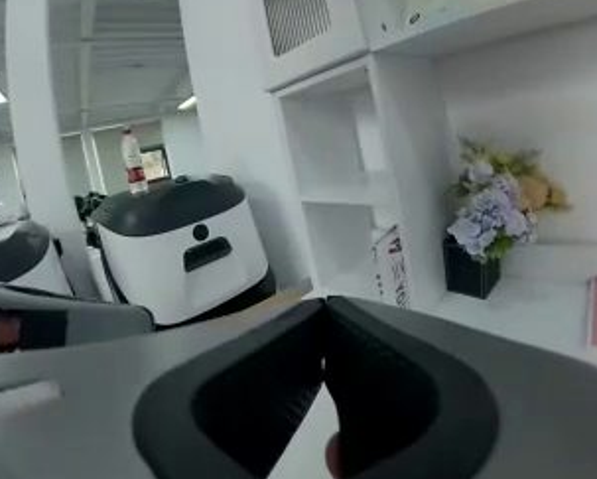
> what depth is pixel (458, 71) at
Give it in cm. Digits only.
56.6
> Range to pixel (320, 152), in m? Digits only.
0.794
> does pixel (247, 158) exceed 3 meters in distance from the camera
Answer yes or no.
no
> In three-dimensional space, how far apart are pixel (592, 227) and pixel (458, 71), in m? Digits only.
0.479
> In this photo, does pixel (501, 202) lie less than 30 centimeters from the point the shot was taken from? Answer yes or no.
no
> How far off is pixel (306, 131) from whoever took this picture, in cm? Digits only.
75.6
